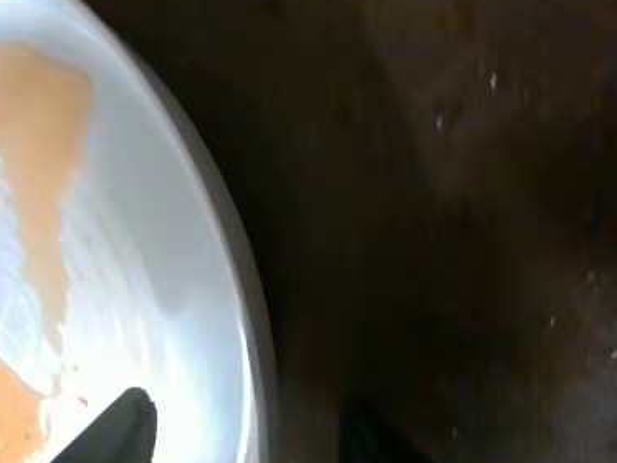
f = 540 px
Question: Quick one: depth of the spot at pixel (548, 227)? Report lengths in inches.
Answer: 3 in

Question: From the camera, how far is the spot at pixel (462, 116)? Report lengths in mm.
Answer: 87 mm

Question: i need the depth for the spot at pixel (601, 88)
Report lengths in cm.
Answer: 8 cm

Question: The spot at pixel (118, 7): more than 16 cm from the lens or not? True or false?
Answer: False

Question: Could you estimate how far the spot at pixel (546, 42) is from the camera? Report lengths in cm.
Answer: 8 cm

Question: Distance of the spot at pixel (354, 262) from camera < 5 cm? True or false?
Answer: False

